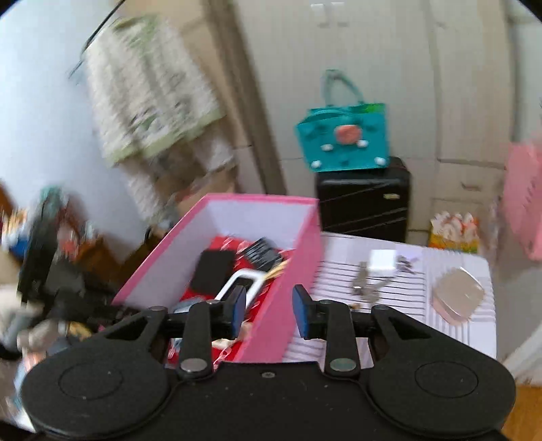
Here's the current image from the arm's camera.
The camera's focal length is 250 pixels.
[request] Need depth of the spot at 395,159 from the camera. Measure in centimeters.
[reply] Around 86.2 cm.
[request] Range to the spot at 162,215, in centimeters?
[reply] Close to 110.6 cm.
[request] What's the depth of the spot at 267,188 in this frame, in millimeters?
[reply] Depth: 1399 mm.
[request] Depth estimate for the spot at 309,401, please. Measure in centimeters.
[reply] I'd say 4.6 cm.
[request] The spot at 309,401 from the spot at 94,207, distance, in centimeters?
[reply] About 164.5 cm.
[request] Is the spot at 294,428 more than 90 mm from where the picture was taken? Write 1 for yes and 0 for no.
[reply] 0
